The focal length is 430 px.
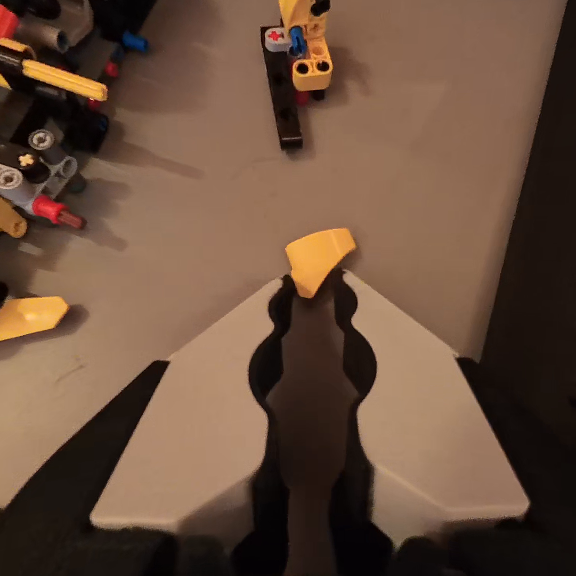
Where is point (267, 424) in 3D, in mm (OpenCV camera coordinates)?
(-3, 26, 78)

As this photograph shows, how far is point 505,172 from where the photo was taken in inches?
6.92

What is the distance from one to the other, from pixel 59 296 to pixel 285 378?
0.08 metres

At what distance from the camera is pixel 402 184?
17.2 centimetres

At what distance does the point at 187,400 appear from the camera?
84mm

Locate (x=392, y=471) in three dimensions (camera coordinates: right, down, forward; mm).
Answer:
(17, 30, 67)

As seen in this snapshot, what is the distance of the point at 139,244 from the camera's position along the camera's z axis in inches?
6.37

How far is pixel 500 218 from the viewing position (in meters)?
0.17

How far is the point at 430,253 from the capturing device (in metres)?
0.16

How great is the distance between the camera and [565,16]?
197mm

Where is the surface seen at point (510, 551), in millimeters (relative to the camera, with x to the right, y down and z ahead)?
(31, 37, 55)

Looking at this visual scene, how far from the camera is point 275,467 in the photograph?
74 mm

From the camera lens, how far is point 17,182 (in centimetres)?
13.8

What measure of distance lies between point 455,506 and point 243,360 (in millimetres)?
51
